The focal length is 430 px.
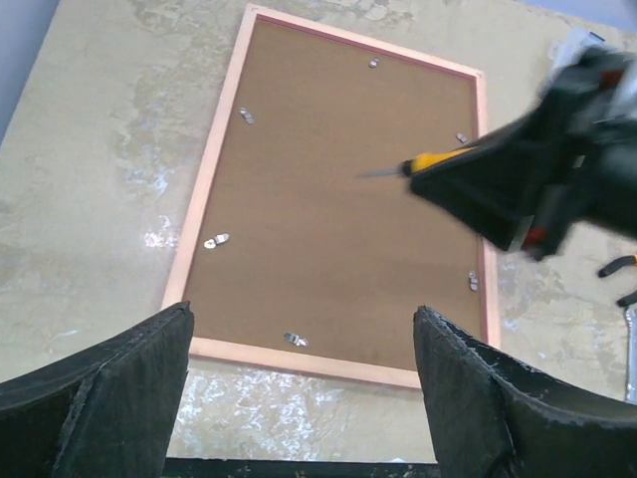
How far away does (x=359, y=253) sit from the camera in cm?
45.1

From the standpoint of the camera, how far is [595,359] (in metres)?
0.474

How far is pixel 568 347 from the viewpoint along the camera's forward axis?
0.473 m

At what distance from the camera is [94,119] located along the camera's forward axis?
0.454m

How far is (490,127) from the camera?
1.890 ft

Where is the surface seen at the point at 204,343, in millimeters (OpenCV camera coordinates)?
(-101, 92, 380)

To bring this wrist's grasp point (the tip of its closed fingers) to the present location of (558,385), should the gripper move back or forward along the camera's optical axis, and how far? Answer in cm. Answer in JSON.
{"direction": "back", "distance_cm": 6.9}

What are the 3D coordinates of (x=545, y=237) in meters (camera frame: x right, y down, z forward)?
(0.118, -0.001, 0.218)

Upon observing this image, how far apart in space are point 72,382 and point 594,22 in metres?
0.943

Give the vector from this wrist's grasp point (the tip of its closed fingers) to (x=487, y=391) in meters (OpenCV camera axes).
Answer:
(0.037, 0.004, -0.068)

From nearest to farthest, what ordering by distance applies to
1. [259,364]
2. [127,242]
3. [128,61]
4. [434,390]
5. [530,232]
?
[434,390] < [530,232] < [259,364] < [127,242] < [128,61]

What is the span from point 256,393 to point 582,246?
43.9cm

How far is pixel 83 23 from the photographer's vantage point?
0.498m

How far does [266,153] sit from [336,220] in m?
0.108

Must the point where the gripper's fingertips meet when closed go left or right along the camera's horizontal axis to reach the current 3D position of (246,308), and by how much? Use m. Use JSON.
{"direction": "left", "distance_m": 0.063}

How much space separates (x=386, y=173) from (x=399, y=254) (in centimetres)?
10.1

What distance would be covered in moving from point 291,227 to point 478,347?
1.154 feet

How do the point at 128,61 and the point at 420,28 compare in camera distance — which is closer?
the point at 128,61

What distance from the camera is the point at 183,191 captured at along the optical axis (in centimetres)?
44.5

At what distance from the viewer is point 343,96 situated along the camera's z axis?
0.535 m

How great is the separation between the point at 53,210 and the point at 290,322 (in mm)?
249

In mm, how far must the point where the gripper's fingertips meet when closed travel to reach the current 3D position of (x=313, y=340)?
265

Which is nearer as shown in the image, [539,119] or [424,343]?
[424,343]

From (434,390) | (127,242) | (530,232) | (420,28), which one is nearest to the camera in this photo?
(434,390)

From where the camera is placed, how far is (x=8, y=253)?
0.385 m

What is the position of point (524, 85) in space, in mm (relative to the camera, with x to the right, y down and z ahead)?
(306, -228, 627)
